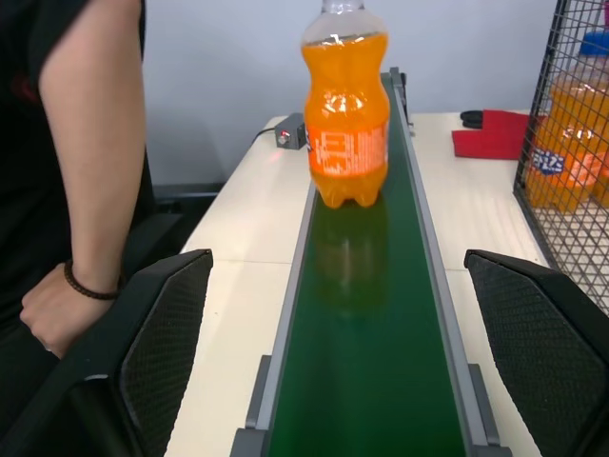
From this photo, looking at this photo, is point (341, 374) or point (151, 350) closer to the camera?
point (151, 350)

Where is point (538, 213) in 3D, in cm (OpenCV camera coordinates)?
(24.1, -1.6, 38.2)

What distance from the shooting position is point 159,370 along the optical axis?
67 millimetres

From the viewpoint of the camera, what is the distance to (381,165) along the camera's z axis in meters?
0.278

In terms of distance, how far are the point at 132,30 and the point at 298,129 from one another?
266 millimetres

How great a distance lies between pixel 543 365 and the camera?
0.226ft

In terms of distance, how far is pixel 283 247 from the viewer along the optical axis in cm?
38.9

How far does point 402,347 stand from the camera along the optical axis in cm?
18.7

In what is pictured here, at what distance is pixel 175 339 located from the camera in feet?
0.243

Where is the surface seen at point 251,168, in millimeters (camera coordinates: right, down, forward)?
(-76, -90, 555)

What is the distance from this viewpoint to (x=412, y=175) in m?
0.339

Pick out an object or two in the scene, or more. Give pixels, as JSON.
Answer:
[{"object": "dark bracelet", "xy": [90, 293]}]

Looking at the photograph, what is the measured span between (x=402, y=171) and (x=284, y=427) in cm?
25.3

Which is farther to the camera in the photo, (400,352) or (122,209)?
(122,209)

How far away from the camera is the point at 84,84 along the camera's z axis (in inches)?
12.59

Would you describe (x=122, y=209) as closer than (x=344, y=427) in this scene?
No

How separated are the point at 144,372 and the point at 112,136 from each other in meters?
0.340

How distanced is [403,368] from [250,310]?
0.564ft
